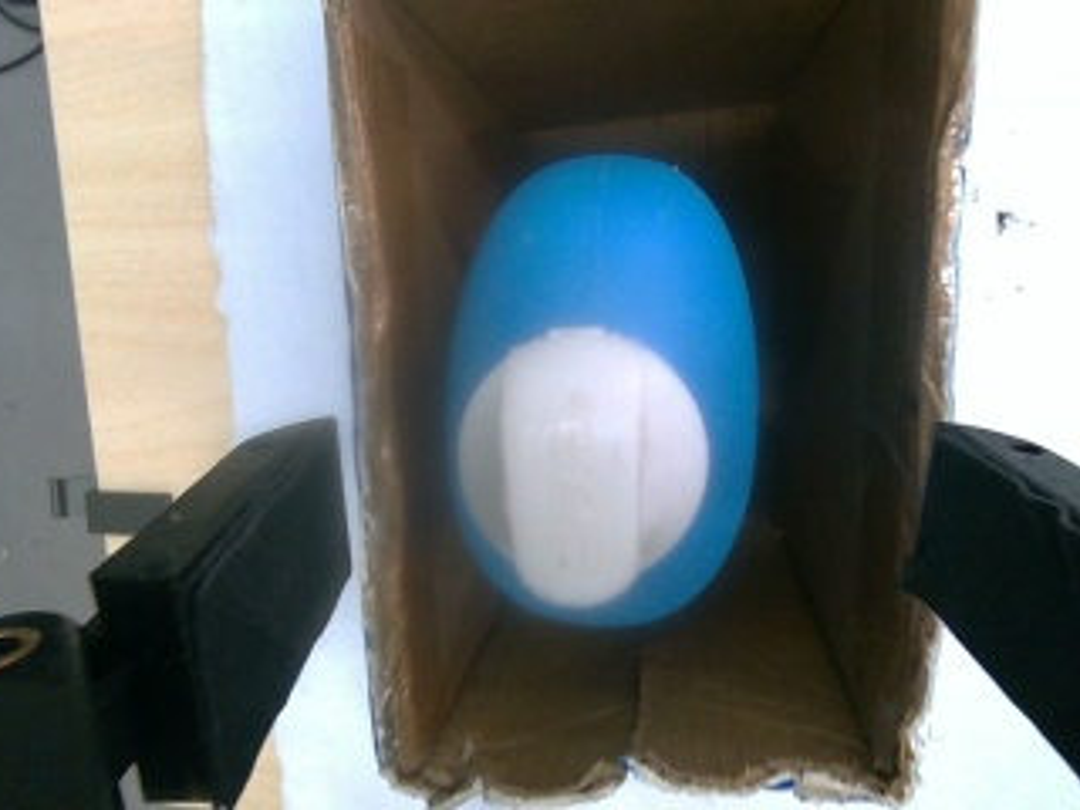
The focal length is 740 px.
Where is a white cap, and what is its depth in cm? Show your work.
Location: (585, 447)
Edge pixels: (492, 371), (669, 547)
Size in pixels = √((669 - 492)² + (547 - 371)²) = 250 px
Real size ≈ 4.2 cm
Distance from the camera = focal length × real size / size in pixels = 740 × 4.2 / 250 = 12.4 cm
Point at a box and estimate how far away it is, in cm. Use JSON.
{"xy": [798, 96], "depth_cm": 21.2}
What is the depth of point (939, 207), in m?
0.112
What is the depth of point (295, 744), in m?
0.327
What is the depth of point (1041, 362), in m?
0.264
